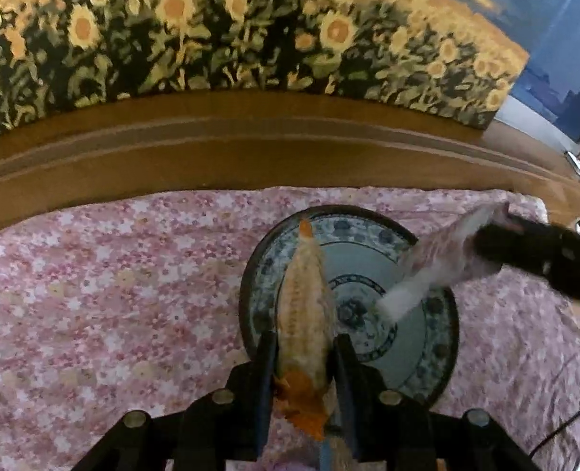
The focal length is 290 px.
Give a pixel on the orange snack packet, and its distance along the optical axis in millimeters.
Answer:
[304,309], 121 millimeters

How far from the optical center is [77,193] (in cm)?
17.1

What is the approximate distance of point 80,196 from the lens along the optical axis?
0.570ft

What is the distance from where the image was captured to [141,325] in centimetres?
16.7

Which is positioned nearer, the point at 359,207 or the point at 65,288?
the point at 65,288

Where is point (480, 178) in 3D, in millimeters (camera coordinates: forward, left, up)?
(280, -217, 72)

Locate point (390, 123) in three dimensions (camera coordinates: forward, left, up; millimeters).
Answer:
(222, -83, 96)

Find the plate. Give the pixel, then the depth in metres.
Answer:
(438,356), 0.194 metres

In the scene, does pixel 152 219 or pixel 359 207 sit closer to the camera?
pixel 152 219

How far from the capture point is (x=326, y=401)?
3.88 inches

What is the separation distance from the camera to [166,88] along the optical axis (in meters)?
0.17

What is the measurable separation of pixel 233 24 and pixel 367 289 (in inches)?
8.57

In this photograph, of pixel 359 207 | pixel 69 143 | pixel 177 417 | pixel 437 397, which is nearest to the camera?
pixel 177 417

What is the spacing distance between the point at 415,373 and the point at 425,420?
150 mm

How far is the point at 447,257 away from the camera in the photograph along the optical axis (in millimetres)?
135

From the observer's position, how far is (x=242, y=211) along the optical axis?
215 mm

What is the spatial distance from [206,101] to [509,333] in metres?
0.35

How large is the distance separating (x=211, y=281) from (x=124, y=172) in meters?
0.10

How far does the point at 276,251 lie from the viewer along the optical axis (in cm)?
21.0
